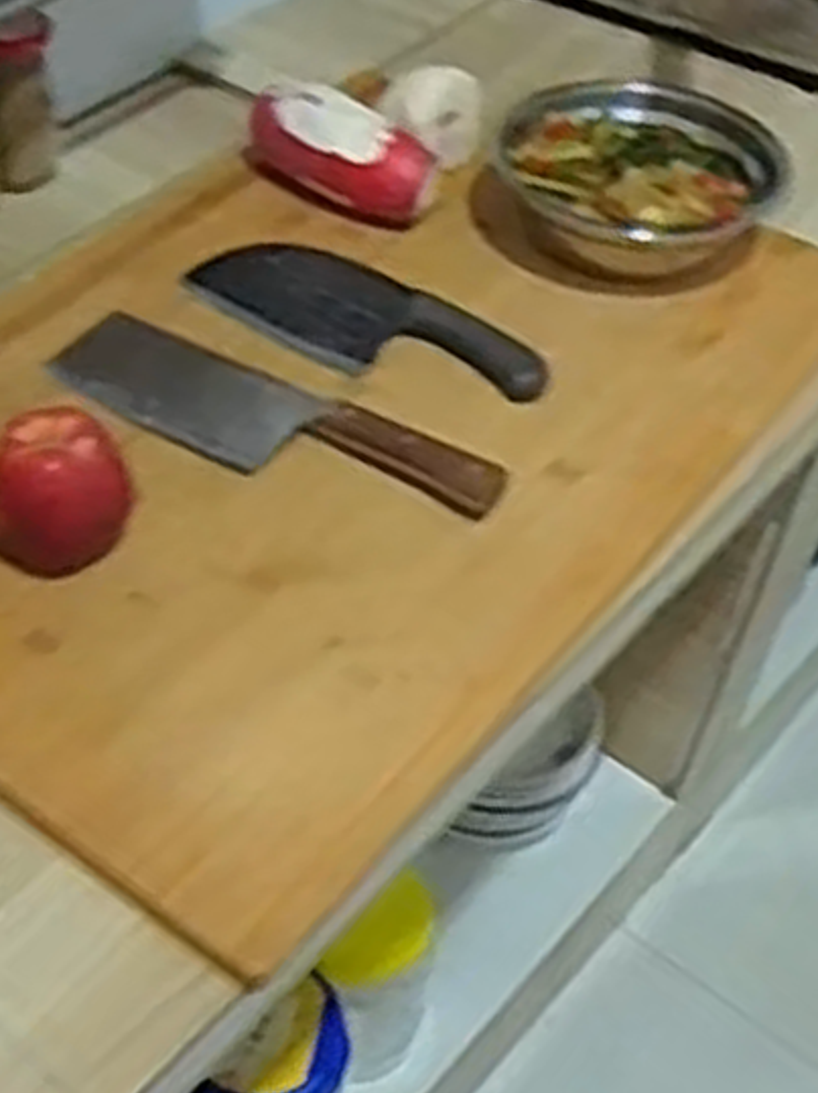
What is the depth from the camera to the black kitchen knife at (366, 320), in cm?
102.6
